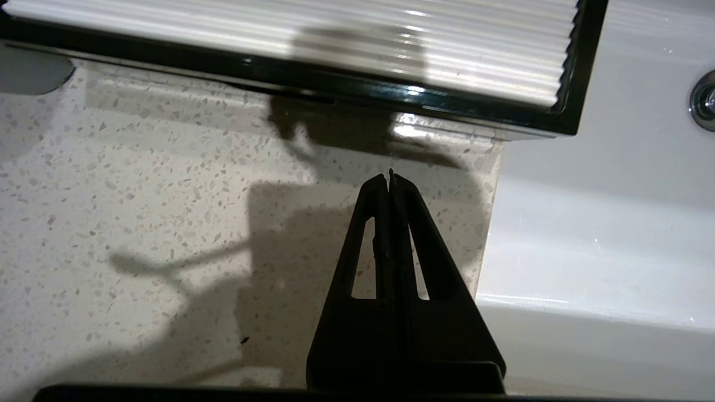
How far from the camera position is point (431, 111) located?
144mm

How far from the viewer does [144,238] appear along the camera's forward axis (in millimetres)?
207

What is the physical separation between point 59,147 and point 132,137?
0.042 m

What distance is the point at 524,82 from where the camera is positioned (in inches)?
5.66

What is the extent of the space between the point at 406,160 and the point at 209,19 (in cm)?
11.6

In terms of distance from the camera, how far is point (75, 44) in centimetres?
12.9

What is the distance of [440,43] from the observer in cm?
14.2

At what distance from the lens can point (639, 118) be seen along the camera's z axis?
1.039ft

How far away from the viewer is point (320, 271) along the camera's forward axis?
20.9cm

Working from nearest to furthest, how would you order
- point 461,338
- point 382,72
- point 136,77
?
point 461,338 → point 382,72 → point 136,77

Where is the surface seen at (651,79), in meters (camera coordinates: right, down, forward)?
(0.259, -0.112, 0.312)

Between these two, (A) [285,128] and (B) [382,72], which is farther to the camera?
(A) [285,128]

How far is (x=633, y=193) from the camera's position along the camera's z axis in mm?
321

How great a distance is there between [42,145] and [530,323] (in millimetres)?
374

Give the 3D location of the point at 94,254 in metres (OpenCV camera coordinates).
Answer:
(-0.154, 0.028, 0.208)

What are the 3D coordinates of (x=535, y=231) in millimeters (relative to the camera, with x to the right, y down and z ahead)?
(160, 23, 322)

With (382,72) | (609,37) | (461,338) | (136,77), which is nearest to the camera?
(461,338)

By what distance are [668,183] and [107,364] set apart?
1.520 ft

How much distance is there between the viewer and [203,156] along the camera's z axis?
0.200 m

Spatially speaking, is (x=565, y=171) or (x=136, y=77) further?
(x=565, y=171)

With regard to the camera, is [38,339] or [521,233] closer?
[38,339]

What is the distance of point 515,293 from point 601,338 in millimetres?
82

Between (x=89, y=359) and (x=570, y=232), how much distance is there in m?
0.379
